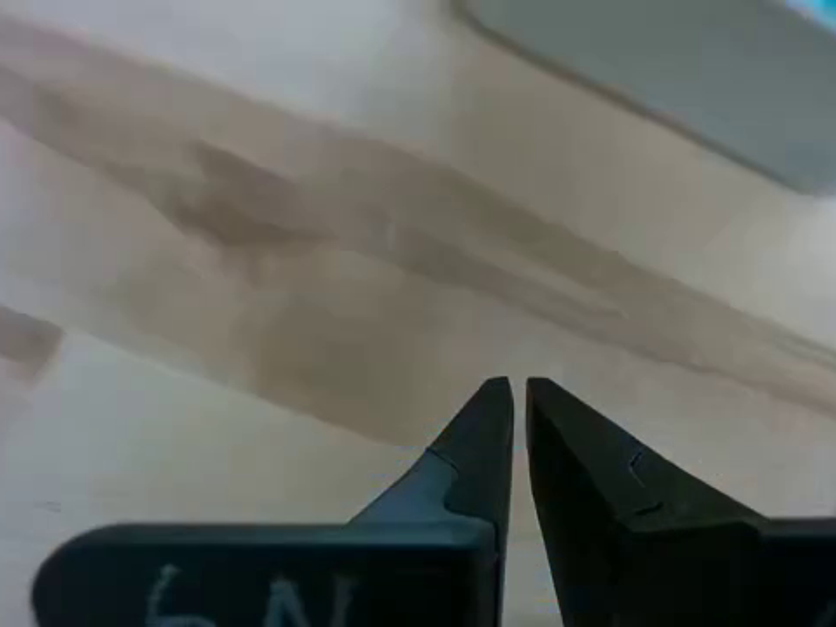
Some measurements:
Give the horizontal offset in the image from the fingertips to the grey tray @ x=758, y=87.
right 4.1 centimetres
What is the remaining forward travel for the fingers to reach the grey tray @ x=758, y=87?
1.5 centimetres
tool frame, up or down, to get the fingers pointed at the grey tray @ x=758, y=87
up
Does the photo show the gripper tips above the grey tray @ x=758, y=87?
no
